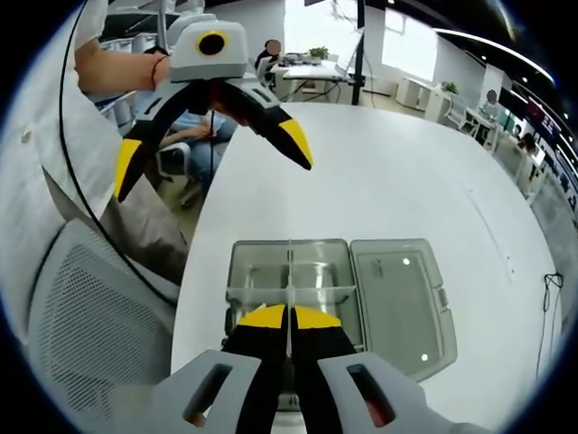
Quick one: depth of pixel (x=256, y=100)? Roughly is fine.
Looks like 15 cm.
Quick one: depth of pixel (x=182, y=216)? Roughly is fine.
Looks like 123 cm.
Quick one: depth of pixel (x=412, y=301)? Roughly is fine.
Looks like 16 cm.
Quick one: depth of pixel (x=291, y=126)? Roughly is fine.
Looks like 15 cm.
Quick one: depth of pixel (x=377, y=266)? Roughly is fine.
Looks like 19 cm.
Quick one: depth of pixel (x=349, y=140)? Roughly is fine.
Looks like 42 cm.
